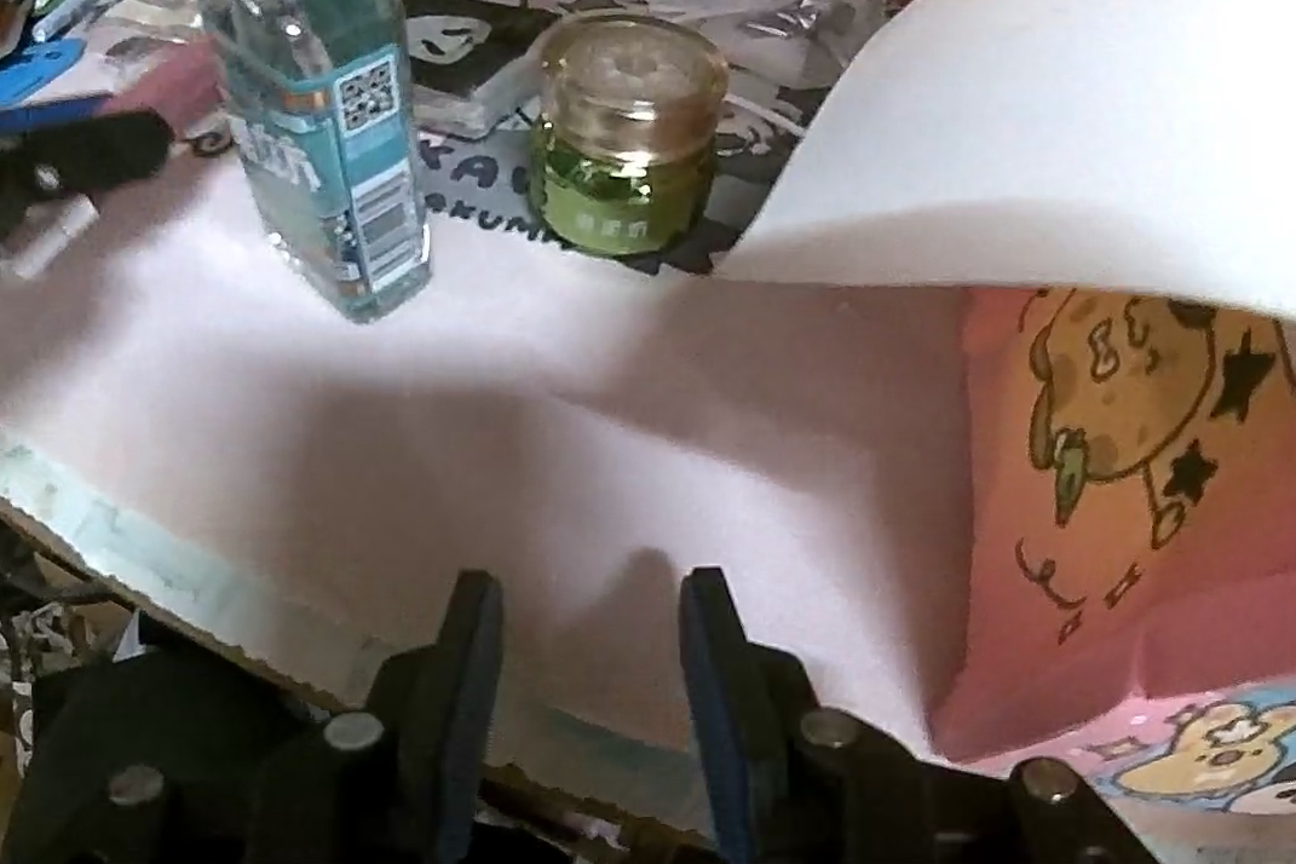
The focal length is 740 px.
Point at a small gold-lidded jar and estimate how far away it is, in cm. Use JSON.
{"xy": [629, 110], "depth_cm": 15.5}
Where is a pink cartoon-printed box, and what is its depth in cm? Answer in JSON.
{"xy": [1174, 602], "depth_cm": 7.8}
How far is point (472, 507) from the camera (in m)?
0.151
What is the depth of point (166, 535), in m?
0.141
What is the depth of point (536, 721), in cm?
12.9
